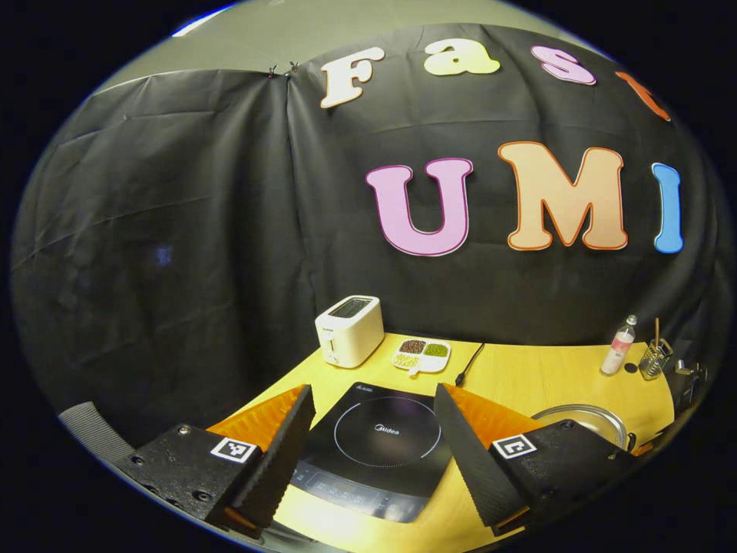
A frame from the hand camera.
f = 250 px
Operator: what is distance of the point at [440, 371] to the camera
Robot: 22.5 in.
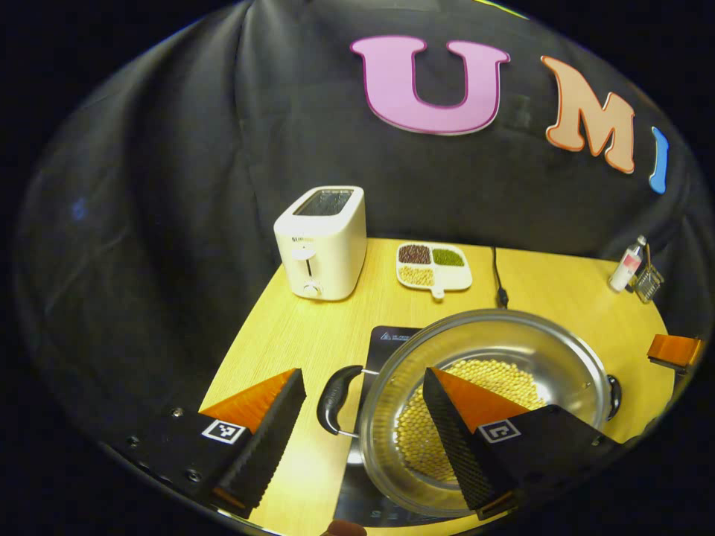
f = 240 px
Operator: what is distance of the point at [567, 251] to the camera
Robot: 18.8 in.
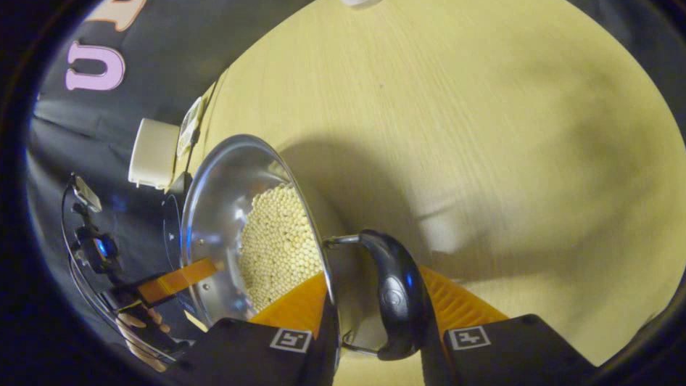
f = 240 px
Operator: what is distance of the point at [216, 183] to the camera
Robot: 9.5 in.
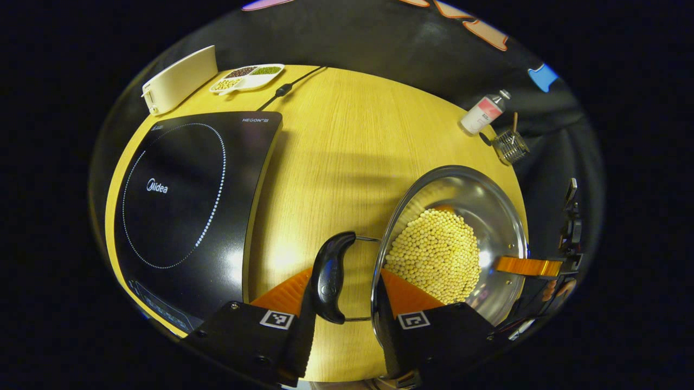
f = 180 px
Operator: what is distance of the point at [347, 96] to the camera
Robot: 10.9 in.
